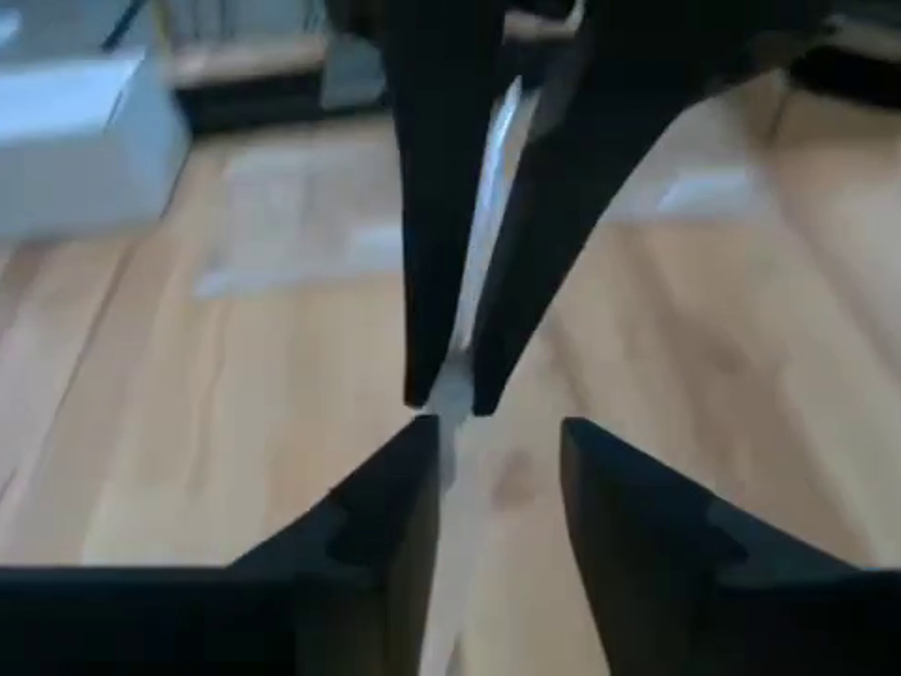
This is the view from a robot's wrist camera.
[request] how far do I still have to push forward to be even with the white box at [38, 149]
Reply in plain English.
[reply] Ignoring sideways offset, the white box at [38, 149] is ahead of the fingertips along the gripper's axis by 30.8 centimetres.
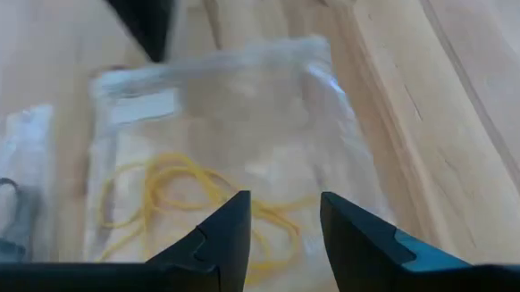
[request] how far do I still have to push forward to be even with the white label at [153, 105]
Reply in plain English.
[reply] Ignoring sideways offset, the white label at [153, 105] is ahead of the fingertips along the gripper's axis by 9.2 centimetres.
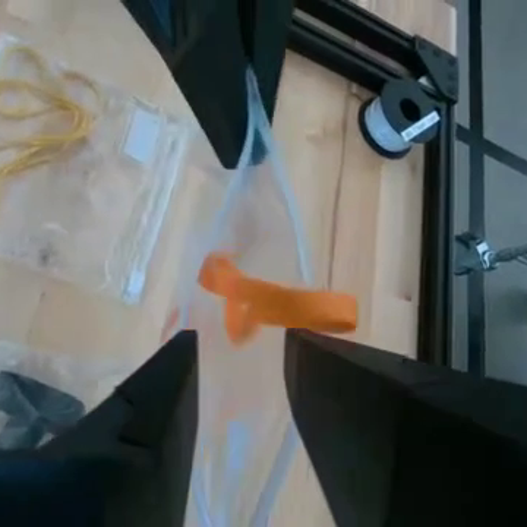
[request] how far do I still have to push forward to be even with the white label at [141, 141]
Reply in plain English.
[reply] Ignoring sideways offset, the white label at [141, 141] is ahead of the fingertips along the gripper's axis by 27.8 centimetres.
